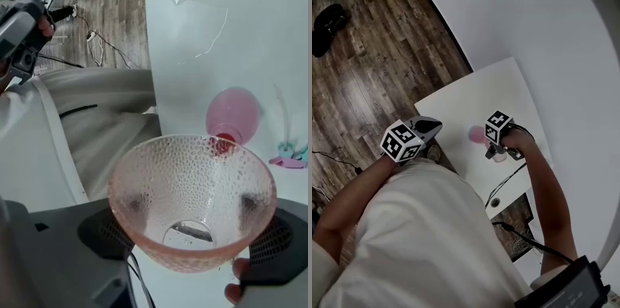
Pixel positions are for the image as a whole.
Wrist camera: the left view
<question>Tell me if the cup at <191, 172> is nearer to the camera than 0.06 metres.</question>
<answer>no</answer>
<question>the spot at pixel <139, 57> further from lens than the spot at pixel <285, 50></question>
<answer>yes</answer>
<question>Depth of the spot at pixel <152, 217> from the viewer? In metres, please. Reply in plain English.</question>
<answer>It's about 0.109 metres away.</answer>
<question>What depth would a depth sensor at the camera report for the spot at pixel <228, 40>? In metres, please. Reply in plain English.</question>
<answer>It's roughly 0.136 metres from the lens.</answer>
<question>Find the distance between the spot at pixel <285, 50> and the cup at <191, 172>. In metres, please. Reply in plain English.</question>
<answer>Somewhere around 0.250 metres.</answer>
